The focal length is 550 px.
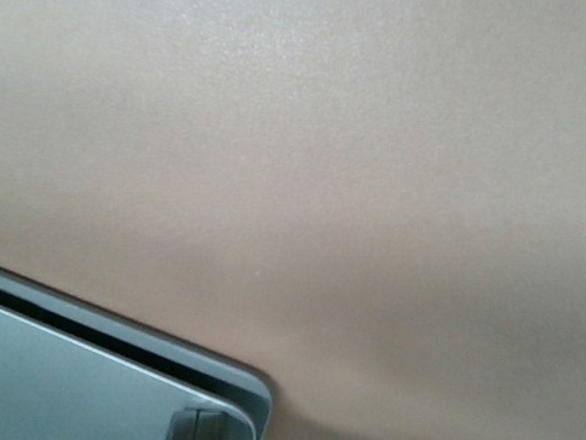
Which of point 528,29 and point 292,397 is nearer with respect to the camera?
point 528,29

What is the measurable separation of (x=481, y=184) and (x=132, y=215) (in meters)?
0.108

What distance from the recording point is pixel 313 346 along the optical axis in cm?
17.5

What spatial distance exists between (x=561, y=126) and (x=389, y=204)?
5.0 cm

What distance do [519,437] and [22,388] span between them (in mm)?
158

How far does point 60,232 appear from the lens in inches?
7.18

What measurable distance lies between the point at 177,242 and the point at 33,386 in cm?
6.7

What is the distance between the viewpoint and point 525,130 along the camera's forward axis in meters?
0.160

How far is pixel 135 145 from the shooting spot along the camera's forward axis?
6.91 inches

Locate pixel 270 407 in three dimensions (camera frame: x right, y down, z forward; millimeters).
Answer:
(-7, 59, 171)

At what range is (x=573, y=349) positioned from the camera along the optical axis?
165 millimetres

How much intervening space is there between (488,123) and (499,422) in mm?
89

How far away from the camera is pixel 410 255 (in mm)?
168

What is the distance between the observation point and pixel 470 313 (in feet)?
0.551

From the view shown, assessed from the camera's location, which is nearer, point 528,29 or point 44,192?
point 528,29

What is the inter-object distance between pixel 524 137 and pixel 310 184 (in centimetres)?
6.1

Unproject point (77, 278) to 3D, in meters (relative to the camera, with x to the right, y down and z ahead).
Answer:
(-0.075, 0.020, 0.183)

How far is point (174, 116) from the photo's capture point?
0.173m

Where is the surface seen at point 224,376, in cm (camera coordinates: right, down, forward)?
(-2.2, 5.0, 17.3)

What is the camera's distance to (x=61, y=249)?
0.600 feet
